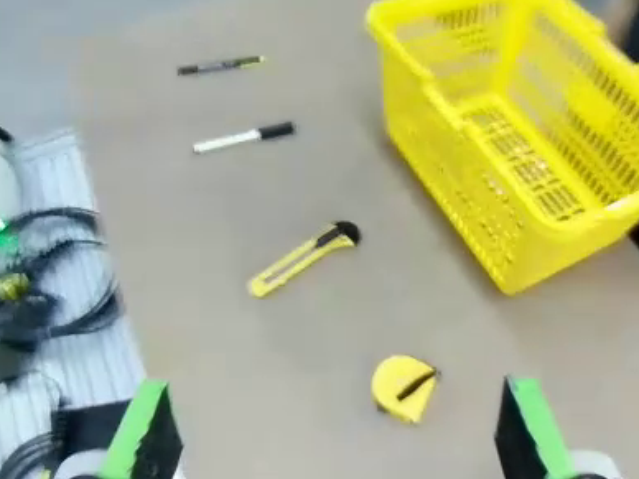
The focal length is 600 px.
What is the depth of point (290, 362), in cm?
60.3
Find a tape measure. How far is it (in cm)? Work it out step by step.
Pixel: (404, 387)
Endpoints: (374, 372), (428, 399)
Apparent span = √((428 − 374)² + (399 − 372)²) = 60 px
Actual span ≈ 6.0 cm
Distance from the camera = focal length × actual span ÷ apparent span = 600 × 6.0 ÷ 60 = 60.0 cm
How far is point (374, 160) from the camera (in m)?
0.764
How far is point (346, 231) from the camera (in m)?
0.687
